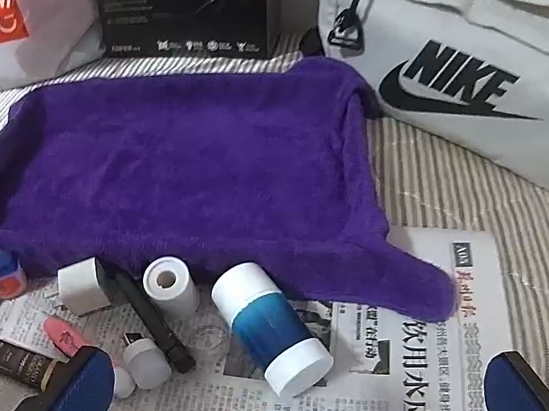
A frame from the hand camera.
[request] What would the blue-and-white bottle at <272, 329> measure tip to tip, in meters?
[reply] Roughly 0.080 meters.
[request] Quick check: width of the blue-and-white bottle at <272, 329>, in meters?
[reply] Best guess: 0.036 meters.
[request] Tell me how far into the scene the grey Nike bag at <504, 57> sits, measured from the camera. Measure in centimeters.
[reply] I'd say 30.5 centimeters.
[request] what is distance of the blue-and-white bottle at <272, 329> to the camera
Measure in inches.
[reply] I'd say 8.9 inches.
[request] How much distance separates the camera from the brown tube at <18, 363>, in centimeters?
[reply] Its depth is about 22.5 centimeters.
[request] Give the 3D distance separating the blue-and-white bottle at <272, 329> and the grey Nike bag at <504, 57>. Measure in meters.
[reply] My estimate is 0.272 meters.
